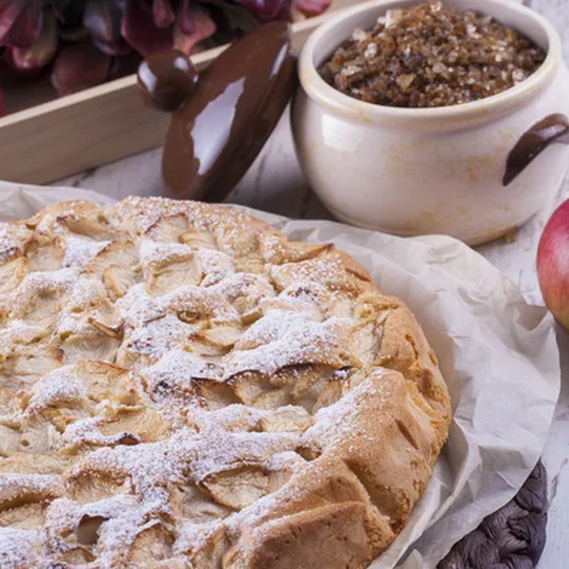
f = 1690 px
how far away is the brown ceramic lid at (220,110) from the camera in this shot 72.7 centimetres
